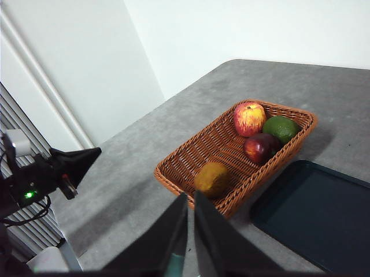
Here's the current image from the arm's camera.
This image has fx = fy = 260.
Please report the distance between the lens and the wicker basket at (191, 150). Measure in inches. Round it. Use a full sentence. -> The wicker basket at (191, 150) sits 22in from the camera.
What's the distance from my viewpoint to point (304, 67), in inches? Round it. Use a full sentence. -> The depth of point (304, 67) is 31in.
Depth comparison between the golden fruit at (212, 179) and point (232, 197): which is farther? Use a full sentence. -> Seen from the camera, of the golden fruit at (212, 179) and point (232, 197) the further one is the golden fruit at (212, 179).
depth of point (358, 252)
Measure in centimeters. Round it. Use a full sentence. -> Point (358, 252) appears at a camera distance of 34cm.
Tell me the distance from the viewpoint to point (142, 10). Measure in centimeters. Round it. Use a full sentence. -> The camera is separated from point (142, 10) by 127cm.
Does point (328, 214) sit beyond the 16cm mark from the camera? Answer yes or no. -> Yes.
